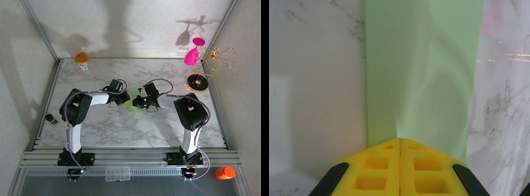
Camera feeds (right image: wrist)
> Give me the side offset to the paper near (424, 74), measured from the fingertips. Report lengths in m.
0.013m right, more or less.
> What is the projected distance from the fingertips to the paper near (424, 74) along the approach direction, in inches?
0.8in forward.
